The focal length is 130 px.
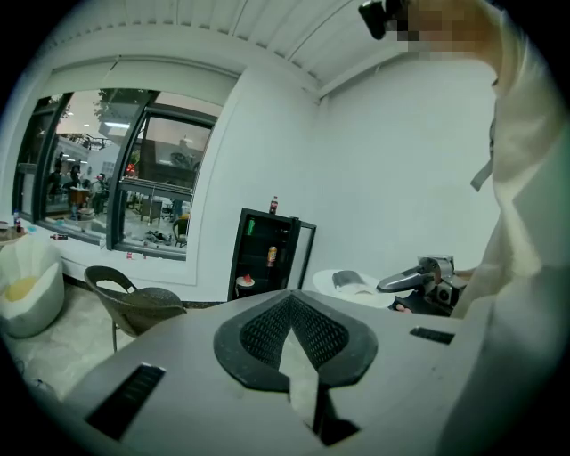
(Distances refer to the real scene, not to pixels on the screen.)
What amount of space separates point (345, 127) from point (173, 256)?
2.116 meters

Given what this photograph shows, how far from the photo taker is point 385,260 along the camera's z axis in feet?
2.356

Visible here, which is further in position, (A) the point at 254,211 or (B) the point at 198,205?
(B) the point at 198,205

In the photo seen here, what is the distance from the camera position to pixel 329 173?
115.6cm

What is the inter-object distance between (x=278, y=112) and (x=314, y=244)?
54.40 inches

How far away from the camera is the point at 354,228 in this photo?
0.920 m

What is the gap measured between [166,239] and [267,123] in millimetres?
1547

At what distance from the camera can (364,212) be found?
870 millimetres

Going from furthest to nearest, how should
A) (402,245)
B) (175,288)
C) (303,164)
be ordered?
(303,164) → (175,288) → (402,245)

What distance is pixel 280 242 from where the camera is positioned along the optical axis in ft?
3.370

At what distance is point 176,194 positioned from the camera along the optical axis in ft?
3.504

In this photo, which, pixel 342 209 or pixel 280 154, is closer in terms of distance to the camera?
pixel 342 209

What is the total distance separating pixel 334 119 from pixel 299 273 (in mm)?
1626

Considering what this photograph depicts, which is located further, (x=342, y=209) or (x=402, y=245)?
(x=342, y=209)

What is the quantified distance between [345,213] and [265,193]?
704mm

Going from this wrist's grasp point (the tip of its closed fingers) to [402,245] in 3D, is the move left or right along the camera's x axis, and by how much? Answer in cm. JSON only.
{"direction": "right", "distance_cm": 68.5}

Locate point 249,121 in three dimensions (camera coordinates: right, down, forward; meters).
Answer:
(-0.336, -0.981, 1.029)

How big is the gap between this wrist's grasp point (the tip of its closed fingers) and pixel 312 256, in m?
1.109

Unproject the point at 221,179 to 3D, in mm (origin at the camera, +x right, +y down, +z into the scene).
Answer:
(-537, -398, 1014)

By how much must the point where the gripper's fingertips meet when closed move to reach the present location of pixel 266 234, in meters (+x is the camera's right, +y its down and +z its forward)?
(-0.160, 0.004, 0.932)

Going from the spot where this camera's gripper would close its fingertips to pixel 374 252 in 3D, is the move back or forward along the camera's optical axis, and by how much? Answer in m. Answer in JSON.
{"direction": "forward", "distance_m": 0.671}

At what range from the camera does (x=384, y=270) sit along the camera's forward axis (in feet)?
2.334

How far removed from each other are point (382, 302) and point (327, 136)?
152.1 cm

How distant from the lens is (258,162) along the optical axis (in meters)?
1.127

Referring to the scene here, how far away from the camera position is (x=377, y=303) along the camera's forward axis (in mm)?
175

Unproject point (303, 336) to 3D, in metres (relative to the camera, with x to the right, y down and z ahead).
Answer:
(0.013, 0.083, 0.086)

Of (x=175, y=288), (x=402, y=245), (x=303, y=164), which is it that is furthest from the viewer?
(x=303, y=164)
